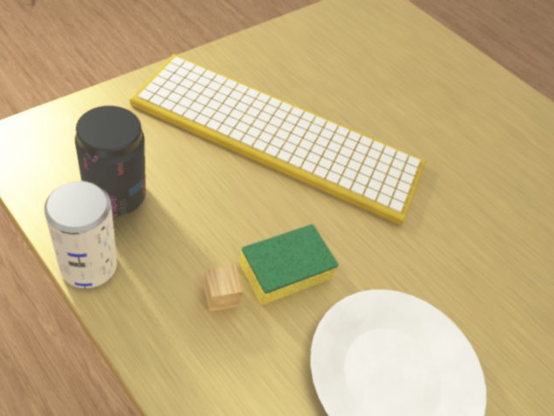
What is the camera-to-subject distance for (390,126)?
2.920 feet

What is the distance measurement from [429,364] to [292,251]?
20.5cm

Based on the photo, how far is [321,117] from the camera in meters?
0.85

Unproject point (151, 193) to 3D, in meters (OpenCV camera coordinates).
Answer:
(-0.167, -0.019, 0.727)

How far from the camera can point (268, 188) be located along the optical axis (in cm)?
76.8

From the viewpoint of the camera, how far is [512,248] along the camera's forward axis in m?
0.78

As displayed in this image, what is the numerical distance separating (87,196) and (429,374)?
0.43m

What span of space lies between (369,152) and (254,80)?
9.04 inches

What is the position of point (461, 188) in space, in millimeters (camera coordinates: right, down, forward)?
(274, -29, 832)

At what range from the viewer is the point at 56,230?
0.54 meters

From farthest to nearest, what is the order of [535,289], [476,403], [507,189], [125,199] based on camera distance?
1. [507,189]
2. [535,289]
3. [125,199]
4. [476,403]

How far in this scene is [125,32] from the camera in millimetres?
2003

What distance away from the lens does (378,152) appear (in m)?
0.82

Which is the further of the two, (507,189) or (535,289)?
(507,189)

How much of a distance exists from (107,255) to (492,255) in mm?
507

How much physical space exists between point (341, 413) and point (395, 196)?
319 millimetres

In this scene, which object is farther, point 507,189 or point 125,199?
point 507,189

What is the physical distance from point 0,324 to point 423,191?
1.03 metres

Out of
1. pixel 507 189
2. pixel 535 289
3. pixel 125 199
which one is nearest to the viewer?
pixel 125 199

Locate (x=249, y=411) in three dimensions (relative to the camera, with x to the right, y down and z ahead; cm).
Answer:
(-2.9, 21.4, 57.9)

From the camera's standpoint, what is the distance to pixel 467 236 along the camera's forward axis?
77.8cm

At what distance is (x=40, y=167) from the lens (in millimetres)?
721
